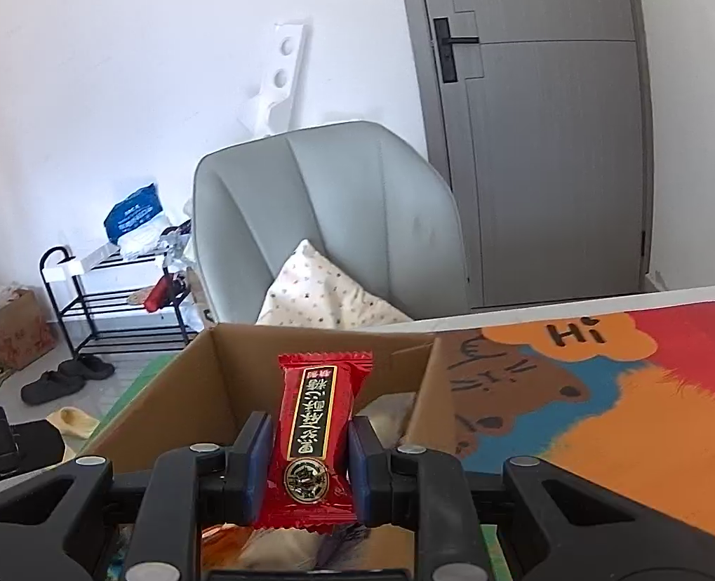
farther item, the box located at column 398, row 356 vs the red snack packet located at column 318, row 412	box
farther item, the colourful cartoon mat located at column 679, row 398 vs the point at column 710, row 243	point at column 710, row 243
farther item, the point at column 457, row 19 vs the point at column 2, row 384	point at column 2, row 384
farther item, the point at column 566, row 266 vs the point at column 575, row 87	point at column 566, row 266
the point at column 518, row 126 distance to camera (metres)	1.75
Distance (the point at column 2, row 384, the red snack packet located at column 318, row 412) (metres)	2.48
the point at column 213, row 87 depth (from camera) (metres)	1.78
